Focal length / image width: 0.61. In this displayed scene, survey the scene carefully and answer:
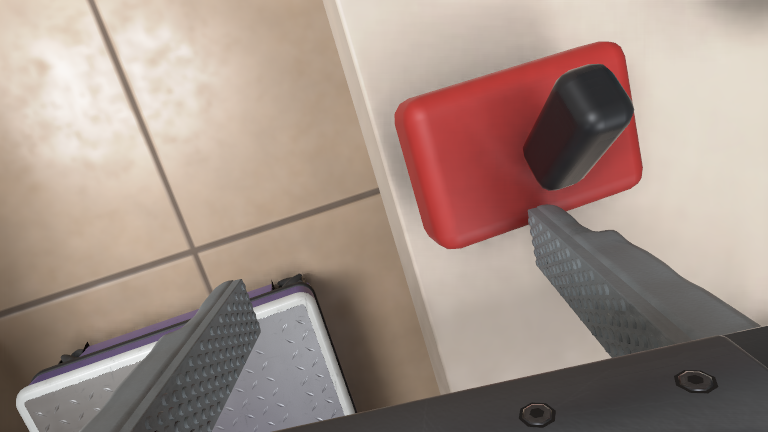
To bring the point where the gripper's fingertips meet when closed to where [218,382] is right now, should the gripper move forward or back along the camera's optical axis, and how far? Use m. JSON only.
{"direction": "back", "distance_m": 0.039}

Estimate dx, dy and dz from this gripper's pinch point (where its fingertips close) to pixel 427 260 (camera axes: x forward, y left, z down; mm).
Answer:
(41, -18, -1)

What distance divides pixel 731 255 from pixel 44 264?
108.0cm

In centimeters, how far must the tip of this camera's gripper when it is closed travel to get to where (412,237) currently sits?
4.1

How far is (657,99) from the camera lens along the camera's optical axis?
233mm

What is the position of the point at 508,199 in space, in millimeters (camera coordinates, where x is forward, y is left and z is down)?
(179, -47, -6)

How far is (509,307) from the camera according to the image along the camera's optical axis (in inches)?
9.40

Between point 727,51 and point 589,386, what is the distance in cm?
24.3

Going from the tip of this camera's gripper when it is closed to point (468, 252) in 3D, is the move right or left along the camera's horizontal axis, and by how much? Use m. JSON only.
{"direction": "right", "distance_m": 0.038}

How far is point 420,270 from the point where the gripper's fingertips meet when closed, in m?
0.044

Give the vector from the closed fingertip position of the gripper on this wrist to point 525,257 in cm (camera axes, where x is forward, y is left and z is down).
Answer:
(5.1, -6.8, -0.1)

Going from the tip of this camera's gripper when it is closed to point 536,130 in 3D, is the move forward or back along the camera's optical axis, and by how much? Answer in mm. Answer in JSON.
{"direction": "back", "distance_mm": 29}

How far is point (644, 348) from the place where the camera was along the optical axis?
0.331 feet

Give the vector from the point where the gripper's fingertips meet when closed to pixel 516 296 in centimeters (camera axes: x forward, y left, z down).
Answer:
(5.4, -6.4, 1.8)

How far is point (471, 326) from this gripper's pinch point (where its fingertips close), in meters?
0.074

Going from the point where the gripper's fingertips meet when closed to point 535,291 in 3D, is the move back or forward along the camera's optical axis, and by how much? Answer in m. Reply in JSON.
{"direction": "forward", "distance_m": 0.055}

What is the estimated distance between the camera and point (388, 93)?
8.16 inches

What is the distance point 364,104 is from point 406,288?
2.942ft

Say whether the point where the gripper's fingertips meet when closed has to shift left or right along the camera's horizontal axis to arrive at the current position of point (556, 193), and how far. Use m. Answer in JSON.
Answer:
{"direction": "right", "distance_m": 0.064}

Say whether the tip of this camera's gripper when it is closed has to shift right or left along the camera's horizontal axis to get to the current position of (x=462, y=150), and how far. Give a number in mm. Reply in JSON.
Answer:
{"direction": "right", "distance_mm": 26}
